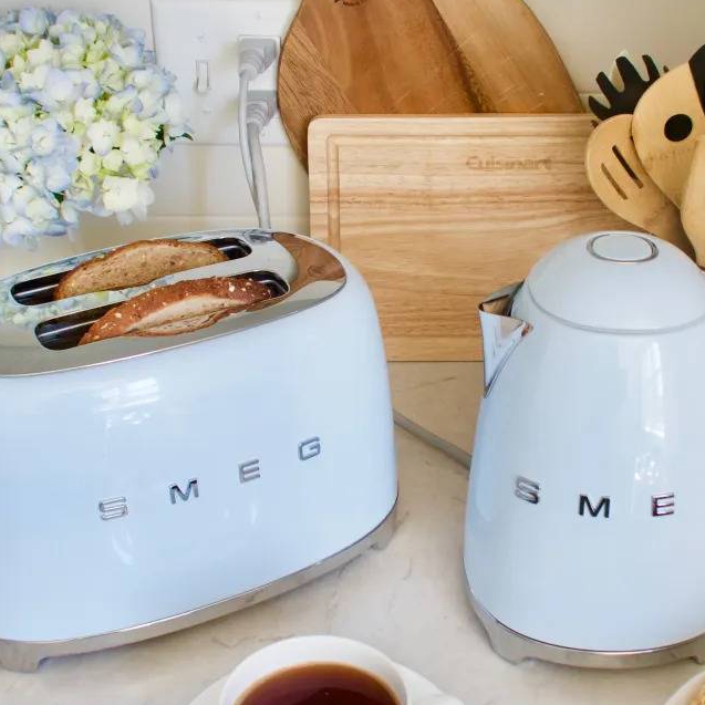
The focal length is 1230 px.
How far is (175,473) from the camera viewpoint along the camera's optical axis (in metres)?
0.73

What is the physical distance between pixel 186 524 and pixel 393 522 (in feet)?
0.59

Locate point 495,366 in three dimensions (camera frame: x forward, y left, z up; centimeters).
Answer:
(71, -8, -1)

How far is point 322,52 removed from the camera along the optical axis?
3.42ft

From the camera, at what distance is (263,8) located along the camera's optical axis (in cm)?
104

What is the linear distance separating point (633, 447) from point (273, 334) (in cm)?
22

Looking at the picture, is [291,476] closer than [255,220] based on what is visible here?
Yes

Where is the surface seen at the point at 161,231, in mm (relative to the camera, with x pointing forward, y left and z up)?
(1144, 175, 110)

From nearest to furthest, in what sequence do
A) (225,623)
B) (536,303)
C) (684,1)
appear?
(536,303), (225,623), (684,1)

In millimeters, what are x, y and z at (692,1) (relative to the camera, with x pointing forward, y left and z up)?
(1024, -283, 292)

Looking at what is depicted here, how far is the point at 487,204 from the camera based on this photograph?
1047mm

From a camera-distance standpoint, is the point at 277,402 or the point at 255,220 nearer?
the point at 277,402

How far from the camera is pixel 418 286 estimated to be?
1.08 meters

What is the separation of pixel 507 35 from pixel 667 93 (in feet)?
0.67

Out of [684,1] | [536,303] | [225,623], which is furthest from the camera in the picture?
[684,1]

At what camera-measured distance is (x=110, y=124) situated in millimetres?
935

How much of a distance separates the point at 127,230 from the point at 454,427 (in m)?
0.36

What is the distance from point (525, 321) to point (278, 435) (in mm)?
172

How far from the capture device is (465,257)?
107cm

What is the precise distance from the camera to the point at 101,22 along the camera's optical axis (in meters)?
0.98

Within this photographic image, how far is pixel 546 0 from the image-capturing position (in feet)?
3.38

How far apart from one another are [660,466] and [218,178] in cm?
58

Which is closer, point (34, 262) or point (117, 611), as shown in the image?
point (117, 611)
